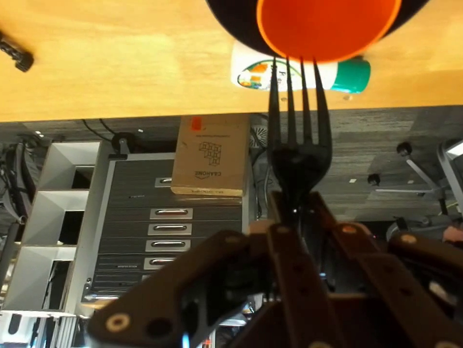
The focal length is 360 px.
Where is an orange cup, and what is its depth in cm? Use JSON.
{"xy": [325, 29], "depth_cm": 23.6}
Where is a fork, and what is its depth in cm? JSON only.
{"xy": [299, 159], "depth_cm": 15.6}
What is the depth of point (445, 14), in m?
0.345
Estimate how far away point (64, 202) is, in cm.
212.5
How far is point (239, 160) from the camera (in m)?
1.655
